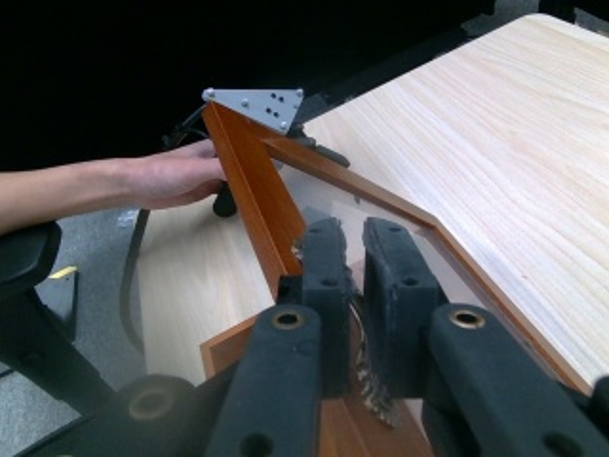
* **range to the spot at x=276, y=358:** 6 cm.
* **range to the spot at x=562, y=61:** 47 cm.
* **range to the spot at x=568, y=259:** 32 cm.
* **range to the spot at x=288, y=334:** 7 cm.
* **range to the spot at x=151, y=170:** 38 cm.
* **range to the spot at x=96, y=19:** 69 cm.
